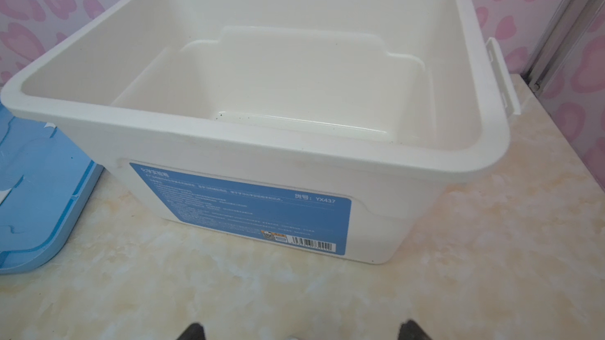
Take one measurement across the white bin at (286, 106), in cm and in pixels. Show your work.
Real size ≈ 29.8 cm
Edge pixels: (13, 112), (506, 121)
Apparent size = √((506 − 13)² + (121 − 112)²) = 493 px
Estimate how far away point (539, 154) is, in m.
0.35
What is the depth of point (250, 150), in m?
0.15
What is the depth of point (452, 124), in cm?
18.6
